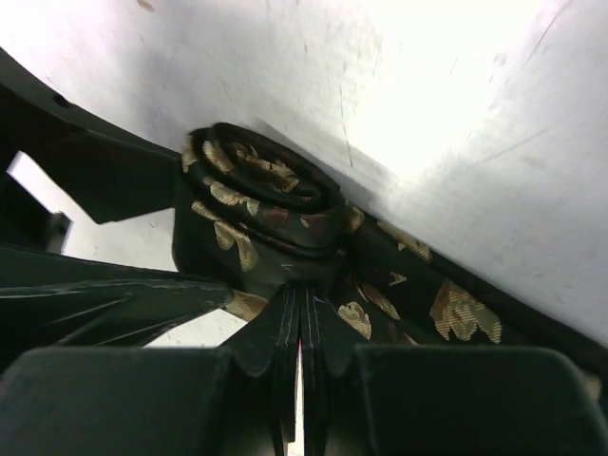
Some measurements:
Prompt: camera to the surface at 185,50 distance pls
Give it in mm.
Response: 180

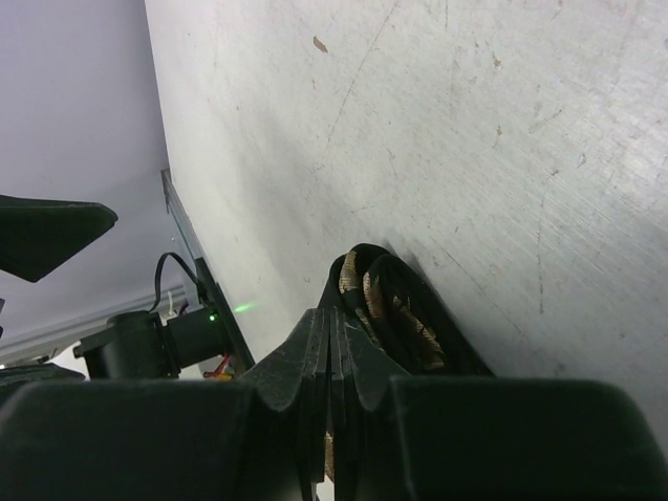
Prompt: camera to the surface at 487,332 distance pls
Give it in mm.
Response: 128

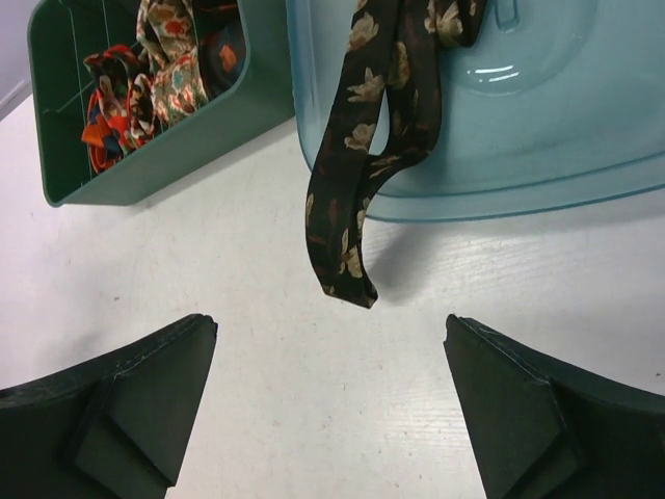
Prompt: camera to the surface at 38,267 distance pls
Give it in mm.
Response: 609

